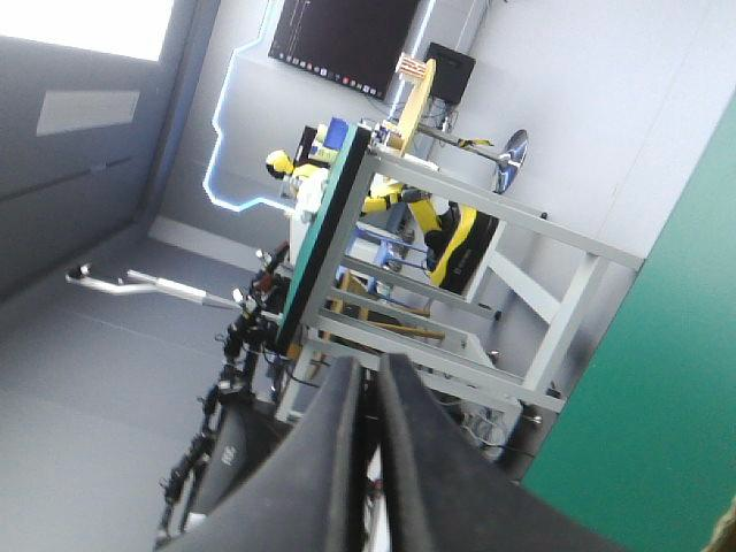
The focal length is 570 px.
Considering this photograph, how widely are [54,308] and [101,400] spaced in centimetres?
111.3

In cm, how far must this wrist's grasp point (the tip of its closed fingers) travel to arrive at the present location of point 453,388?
173.4

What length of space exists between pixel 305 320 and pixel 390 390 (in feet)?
6.017

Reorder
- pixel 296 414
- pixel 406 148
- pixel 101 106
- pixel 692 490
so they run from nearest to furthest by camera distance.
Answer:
pixel 692 490, pixel 296 414, pixel 406 148, pixel 101 106

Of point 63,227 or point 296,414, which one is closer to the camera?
point 296,414

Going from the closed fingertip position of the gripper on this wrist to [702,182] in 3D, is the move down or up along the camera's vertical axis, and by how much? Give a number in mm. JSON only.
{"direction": "up", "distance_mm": 92}

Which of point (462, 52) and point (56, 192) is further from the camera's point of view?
point (462, 52)

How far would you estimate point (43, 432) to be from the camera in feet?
10.618

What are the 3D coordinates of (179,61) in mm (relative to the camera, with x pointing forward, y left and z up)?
(6231, 1995, 2029)

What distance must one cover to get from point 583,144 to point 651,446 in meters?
2.195

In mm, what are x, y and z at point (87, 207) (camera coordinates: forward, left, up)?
(5192, 2494, 364)

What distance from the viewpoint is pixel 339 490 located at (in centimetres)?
7.2

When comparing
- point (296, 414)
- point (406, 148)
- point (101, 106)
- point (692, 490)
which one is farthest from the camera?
point (101, 106)

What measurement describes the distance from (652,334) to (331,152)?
196.3 centimetres

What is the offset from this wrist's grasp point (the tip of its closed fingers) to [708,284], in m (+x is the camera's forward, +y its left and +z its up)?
(0.355, -0.284, 0.001)

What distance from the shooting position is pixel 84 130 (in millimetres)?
4658

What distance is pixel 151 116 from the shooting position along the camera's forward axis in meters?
5.966

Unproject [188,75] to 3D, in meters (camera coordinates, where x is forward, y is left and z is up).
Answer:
(6.281, 1.925, 1.895)

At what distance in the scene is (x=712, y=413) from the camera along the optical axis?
42.6 cm

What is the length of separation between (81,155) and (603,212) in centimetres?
421.5

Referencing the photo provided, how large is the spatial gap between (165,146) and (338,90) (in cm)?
204.5

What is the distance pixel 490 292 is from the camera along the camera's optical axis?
294.2cm

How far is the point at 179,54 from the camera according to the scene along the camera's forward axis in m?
6.186

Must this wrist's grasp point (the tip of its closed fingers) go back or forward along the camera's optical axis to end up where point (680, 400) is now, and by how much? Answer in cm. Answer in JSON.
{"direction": "forward", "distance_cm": 34.1}

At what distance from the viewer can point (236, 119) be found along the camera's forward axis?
649.8 cm

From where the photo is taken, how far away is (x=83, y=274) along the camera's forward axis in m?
2.358

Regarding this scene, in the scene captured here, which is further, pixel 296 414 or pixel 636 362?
pixel 296 414
